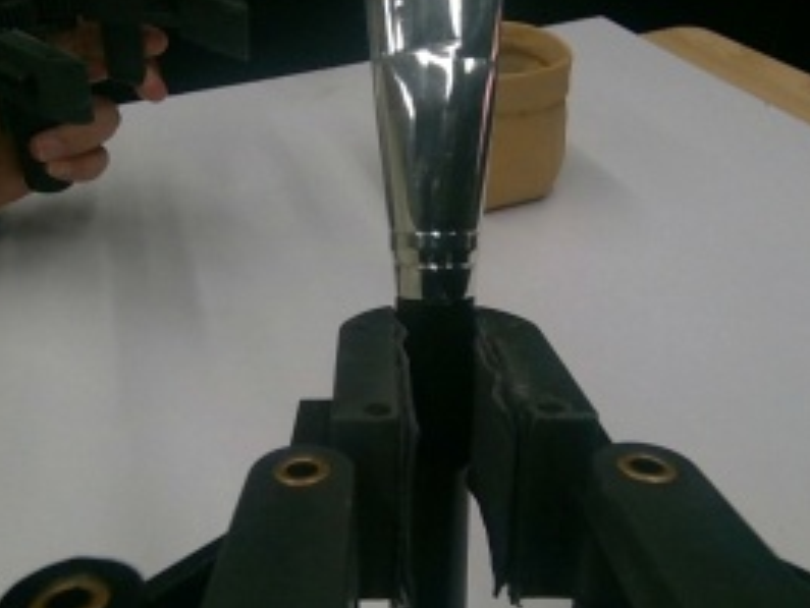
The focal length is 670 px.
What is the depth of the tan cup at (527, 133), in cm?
35.8
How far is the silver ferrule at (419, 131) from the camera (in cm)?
8.1
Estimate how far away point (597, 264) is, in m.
0.328
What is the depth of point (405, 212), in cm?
8.2
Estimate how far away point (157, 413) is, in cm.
26.9
